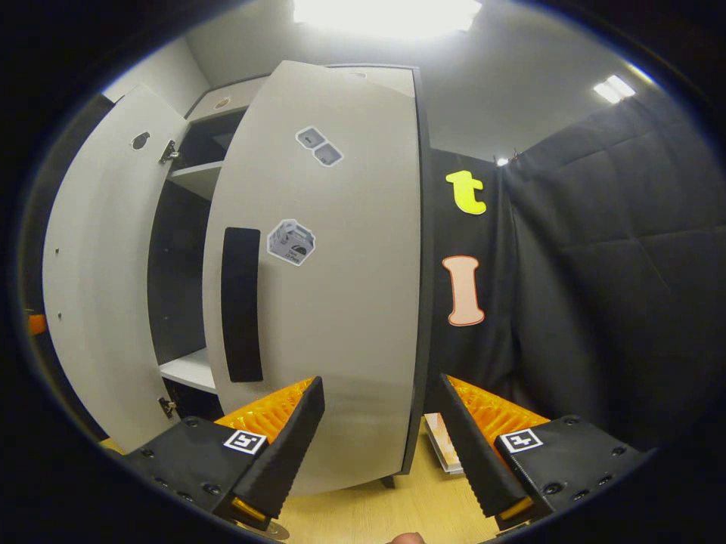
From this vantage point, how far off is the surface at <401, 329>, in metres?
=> Somewhere near 0.304 m.
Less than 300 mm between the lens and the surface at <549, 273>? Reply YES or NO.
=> NO
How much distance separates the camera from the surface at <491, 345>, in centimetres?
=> 88.9 cm, roughly.
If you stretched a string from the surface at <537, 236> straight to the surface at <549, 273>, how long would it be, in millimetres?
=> My estimate is 193 mm.
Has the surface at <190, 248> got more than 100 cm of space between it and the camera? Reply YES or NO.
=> NO
